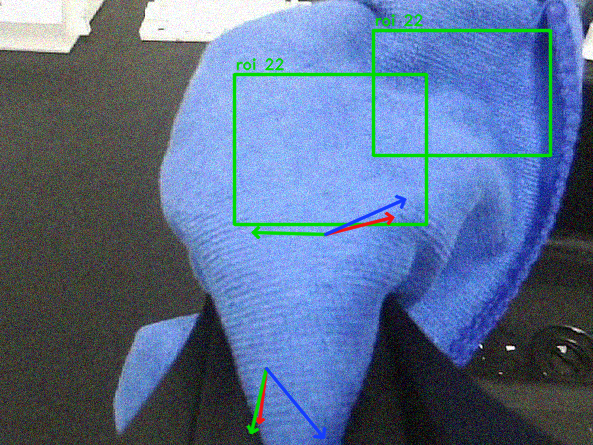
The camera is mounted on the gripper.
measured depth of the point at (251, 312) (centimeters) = 9.5
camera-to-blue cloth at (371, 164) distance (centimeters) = 11.0
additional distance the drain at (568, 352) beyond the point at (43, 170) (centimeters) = 18.0
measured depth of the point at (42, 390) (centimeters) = 41.1
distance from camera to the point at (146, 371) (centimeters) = 14.9
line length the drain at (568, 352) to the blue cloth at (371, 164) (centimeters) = 73.1
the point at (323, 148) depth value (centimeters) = 11.0
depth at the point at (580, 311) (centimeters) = 78.2
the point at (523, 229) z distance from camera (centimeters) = 14.3
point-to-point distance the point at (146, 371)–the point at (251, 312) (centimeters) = 6.6
